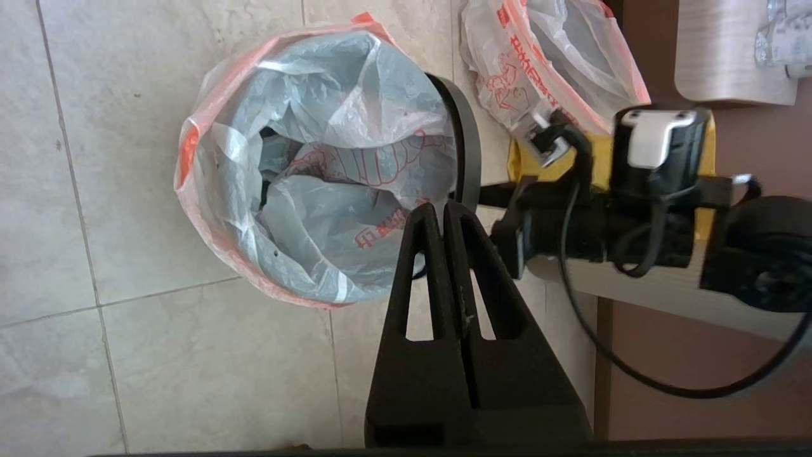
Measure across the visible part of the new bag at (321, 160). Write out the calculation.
Actual span ≈ 25.0 cm
Endpoints: (218, 257), (421, 69)
Span in the image = √((421 - 218)² + (257 - 69)²) = 277 px
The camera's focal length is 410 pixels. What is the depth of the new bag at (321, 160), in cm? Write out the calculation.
Distance from the camera = focal length × actual span / span in the image = 410 × 25.0 / 277 = 37.0 cm
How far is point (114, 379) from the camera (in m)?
0.523
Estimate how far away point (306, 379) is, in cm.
68.3
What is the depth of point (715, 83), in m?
0.604
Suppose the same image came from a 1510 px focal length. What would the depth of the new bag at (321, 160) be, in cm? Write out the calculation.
Distance from the camera = focal length × actual span / span in the image = 1510 × 25.0 / 277 = 136.3 cm
